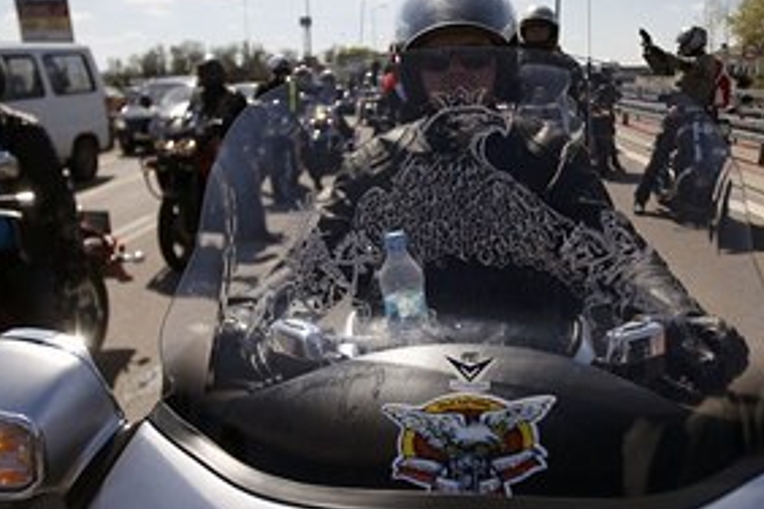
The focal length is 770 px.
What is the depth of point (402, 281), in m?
1.526
